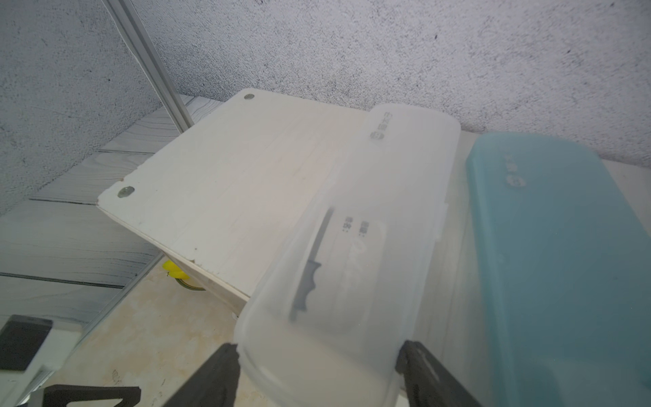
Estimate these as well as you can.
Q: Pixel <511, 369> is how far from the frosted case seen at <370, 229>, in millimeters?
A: 82 millimeters
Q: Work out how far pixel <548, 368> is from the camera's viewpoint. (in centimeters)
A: 9.1 centimeters
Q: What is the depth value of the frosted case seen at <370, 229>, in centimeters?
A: 13.4 centimeters
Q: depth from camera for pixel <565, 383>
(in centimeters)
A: 8.7 centimeters
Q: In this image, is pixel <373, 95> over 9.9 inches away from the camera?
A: yes
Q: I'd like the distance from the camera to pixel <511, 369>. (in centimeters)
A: 9.4 centimeters
